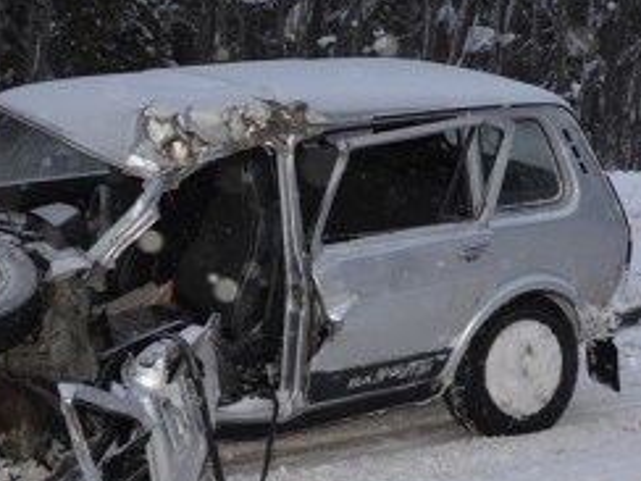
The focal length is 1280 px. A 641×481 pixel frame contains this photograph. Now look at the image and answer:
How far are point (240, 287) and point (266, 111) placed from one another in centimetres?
84

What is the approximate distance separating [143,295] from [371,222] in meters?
1.16

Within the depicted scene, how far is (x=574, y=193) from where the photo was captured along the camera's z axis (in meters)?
6.84

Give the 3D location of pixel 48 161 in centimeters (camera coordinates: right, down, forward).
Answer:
(-143, -41, 676)

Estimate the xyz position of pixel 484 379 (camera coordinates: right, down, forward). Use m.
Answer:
(0.84, 0.71, 6.48)

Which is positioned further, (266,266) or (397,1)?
(397,1)

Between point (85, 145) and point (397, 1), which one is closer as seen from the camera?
point (85, 145)

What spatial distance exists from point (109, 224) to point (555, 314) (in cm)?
239

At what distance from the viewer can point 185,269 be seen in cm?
621

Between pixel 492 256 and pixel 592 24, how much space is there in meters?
22.8

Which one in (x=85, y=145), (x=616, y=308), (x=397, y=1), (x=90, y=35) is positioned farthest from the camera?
(x=397, y=1)

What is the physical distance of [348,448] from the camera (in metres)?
6.45

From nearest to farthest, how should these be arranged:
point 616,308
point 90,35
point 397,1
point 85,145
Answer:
point 85,145, point 616,308, point 90,35, point 397,1

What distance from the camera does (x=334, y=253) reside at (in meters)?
5.92

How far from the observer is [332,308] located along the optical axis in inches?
231

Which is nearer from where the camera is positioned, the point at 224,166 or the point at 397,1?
the point at 224,166

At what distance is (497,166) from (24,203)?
2.47 metres

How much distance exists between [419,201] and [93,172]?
1.82 meters

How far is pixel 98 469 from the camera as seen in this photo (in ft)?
14.8

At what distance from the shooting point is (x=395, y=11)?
27653mm

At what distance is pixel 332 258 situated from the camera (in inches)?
232

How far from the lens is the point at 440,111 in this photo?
633 centimetres

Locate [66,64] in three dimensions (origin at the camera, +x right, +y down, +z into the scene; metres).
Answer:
(-4.01, -2.78, 20.34)
